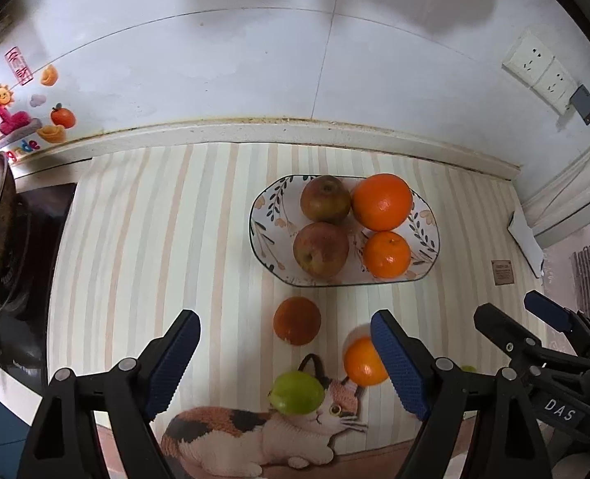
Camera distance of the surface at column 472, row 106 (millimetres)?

Roughly 302 millimetres.

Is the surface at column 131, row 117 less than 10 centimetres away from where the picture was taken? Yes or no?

No.

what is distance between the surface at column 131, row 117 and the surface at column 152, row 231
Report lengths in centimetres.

Roughly 20.2 centimetres.

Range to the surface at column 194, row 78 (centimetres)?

Roughly 27.6 centimetres.

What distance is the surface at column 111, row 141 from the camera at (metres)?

Roughly 0.340 metres.

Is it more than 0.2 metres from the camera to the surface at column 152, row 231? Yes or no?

Yes.

